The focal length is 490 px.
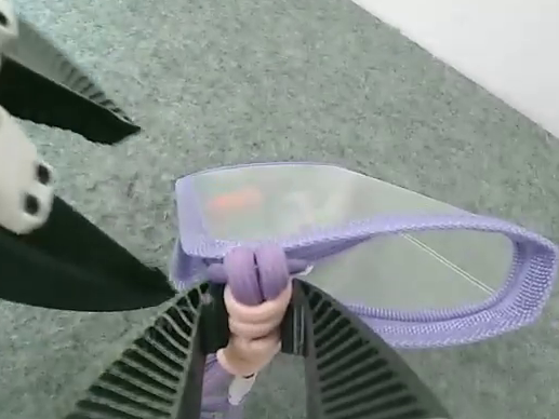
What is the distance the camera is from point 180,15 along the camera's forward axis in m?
0.435

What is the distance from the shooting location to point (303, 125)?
1.279 feet

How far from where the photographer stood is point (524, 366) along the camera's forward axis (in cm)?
31.2

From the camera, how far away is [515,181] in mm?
402

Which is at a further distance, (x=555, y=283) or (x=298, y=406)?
(x=555, y=283)

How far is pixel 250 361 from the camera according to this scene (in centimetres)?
13.0

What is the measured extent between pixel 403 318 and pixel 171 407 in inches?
4.06

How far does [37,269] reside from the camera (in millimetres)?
136

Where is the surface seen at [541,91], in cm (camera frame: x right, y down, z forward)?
(23.5, -10.7, 43.3)

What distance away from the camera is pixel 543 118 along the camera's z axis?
1.464 feet

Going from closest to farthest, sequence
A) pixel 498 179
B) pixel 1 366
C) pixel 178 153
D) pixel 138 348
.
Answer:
pixel 138 348
pixel 1 366
pixel 178 153
pixel 498 179

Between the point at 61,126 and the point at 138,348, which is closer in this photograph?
the point at 138,348

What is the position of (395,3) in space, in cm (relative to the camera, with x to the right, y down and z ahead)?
(11.4, -20.3, 47.4)

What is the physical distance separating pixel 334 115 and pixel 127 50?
0.581 feet

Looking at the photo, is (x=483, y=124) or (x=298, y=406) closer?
(x=298, y=406)

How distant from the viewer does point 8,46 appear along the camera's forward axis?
143 millimetres

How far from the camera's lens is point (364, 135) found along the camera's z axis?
0.397 m

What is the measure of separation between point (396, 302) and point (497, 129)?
217mm

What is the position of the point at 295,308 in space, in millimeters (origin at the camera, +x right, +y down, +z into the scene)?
(4, 24, 120)

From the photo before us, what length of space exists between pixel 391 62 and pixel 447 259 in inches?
8.28

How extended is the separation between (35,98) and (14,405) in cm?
17.1

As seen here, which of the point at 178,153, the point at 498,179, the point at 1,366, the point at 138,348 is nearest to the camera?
the point at 138,348

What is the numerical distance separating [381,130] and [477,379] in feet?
0.666
